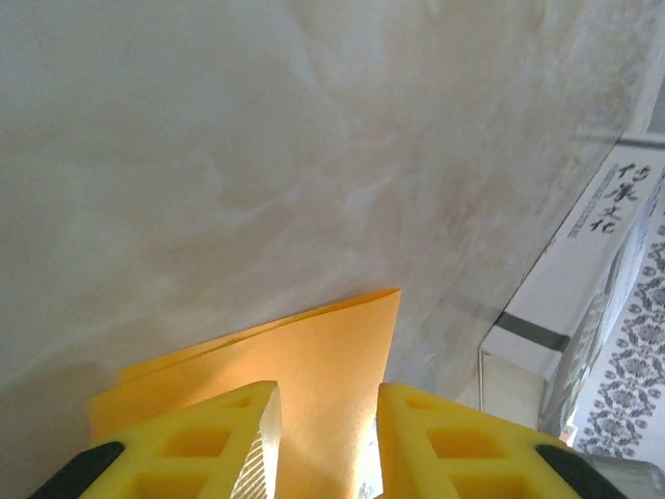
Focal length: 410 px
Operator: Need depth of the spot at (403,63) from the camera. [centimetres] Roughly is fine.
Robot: 12
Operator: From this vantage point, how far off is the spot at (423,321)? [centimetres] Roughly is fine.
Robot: 18
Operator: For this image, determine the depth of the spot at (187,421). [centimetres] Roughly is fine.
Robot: 7
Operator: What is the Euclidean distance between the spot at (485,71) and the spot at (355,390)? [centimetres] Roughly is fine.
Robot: 13
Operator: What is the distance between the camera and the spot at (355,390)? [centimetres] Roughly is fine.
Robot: 15
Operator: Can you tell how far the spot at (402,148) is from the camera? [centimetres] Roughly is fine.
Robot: 13
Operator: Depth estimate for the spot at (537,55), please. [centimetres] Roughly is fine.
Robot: 18
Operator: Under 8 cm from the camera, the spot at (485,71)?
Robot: No
